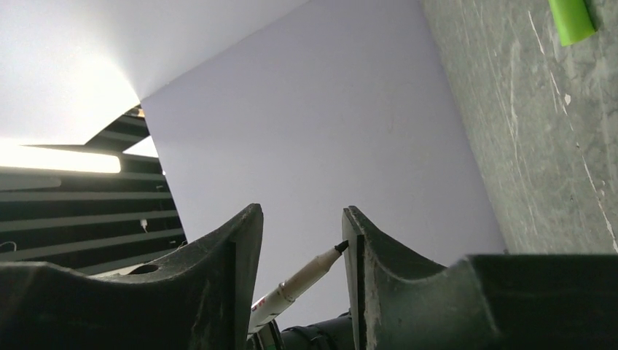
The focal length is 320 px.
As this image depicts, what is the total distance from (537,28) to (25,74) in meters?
0.95

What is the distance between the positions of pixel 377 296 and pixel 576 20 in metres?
0.17

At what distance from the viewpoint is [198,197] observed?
3.127 feet

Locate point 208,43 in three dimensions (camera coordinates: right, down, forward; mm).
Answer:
(-281, -345, 836)

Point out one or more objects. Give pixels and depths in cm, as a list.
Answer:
- uncapped pen [299, 281]: 13.4 cm

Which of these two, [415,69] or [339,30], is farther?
[339,30]

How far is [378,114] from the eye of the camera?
0.76 metres

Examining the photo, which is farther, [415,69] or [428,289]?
[415,69]

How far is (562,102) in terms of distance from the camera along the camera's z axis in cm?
20.1

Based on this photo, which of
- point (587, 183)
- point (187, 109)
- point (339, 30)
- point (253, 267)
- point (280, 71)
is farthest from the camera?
point (187, 109)

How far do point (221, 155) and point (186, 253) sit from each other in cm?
86.6

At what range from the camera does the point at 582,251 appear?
0.25 metres

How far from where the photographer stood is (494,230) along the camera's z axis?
2.240 feet

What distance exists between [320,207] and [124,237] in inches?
81.33

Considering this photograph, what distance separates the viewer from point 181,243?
2716 mm

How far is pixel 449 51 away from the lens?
1.771 feet

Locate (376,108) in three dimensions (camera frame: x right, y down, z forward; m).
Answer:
(0.149, -0.157, 0.762)

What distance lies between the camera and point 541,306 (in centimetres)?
3.0
